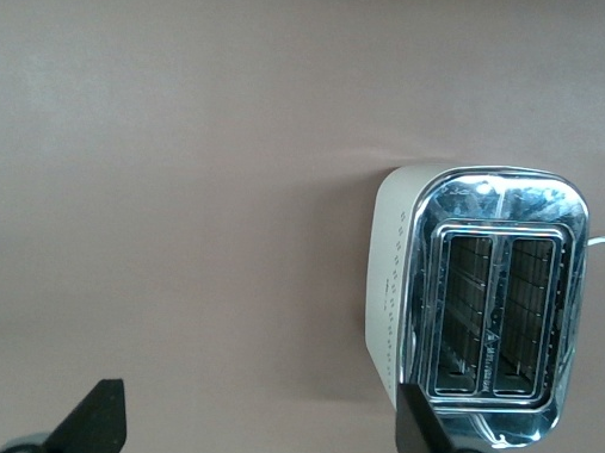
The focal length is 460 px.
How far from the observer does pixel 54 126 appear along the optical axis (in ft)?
1.716

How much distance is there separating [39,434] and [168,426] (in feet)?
0.520

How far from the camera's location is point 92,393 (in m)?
0.136

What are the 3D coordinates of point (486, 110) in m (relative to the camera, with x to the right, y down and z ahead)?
(0.216, -0.137, 0.543)

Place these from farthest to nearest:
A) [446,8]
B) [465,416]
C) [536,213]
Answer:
[446,8] > [465,416] > [536,213]

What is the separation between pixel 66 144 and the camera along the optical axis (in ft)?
1.727

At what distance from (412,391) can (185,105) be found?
18.18 inches

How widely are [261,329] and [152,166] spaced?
0.237 metres

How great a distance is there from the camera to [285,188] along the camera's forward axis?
54.6 cm

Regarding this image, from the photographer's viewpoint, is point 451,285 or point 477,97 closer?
point 451,285

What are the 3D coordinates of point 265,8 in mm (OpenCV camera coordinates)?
(-42, -245, 515)

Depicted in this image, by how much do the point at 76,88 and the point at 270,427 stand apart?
18.62 inches

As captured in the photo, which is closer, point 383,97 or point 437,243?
point 437,243

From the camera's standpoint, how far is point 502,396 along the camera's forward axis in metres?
0.405

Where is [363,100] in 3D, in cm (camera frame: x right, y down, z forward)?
(7.0, -14.6, 53.5)

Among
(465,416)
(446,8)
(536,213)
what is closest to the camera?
(536,213)

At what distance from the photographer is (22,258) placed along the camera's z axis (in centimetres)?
54.4

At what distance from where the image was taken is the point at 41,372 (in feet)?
1.856

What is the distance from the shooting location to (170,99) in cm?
52.5

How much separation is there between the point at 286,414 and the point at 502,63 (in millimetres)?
501

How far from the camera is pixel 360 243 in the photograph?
56.0cm

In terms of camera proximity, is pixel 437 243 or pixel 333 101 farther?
pixel 333 101

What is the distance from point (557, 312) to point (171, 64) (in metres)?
0.464
